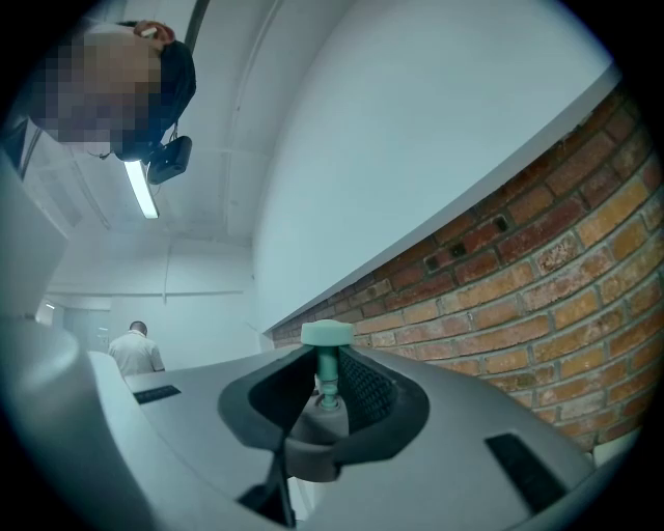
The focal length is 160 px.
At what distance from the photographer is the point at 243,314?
2.230 m

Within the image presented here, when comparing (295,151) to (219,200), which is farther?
(219,200)

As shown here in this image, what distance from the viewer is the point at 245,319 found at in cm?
221.5

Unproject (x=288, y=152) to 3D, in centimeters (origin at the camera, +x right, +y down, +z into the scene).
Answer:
(-28.7, -87.5, 98.3)

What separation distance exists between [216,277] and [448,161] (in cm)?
287.5

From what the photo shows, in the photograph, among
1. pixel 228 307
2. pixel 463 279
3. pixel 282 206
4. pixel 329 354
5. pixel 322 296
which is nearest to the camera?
pixel 329 354

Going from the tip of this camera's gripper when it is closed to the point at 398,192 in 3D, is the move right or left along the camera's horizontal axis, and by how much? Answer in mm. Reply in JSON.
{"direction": "right", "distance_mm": 165}

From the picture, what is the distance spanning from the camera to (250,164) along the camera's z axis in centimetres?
151.8

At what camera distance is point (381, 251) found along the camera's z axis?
35.8cm

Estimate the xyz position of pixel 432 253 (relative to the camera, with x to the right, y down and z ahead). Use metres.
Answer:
(0.284, -0.047, 0.380)

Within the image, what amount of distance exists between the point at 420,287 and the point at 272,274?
117.0 cm

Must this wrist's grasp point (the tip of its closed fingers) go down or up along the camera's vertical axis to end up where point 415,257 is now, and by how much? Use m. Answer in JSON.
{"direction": "up", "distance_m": 0.092}

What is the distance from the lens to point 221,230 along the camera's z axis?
2.452 meters

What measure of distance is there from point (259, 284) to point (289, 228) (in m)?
1.288

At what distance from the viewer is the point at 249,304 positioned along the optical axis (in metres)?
2.345

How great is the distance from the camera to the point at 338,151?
1.603 ft

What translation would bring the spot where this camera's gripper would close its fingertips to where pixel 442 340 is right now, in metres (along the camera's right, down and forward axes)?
(0.316, 0.135, 0.240)

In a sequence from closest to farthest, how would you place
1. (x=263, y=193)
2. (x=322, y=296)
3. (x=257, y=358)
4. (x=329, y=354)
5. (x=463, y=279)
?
(x=257, y=358)
(x=329, y=354)
(x=463, y=279)
(x=322, y=296)
(x=263, y=193)

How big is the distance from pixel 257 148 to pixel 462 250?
199.6 cm

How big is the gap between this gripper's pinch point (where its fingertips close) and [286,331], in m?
1.575

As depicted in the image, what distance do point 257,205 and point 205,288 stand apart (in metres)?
1.517

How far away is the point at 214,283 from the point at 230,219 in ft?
3.496

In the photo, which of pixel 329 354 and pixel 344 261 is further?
pixel 344 261

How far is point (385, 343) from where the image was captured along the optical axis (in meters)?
0.513

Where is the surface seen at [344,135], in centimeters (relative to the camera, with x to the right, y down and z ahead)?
(6.1, -48.5, 45.6)

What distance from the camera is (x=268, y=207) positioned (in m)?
1.497

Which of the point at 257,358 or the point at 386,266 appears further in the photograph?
the point at 386,266
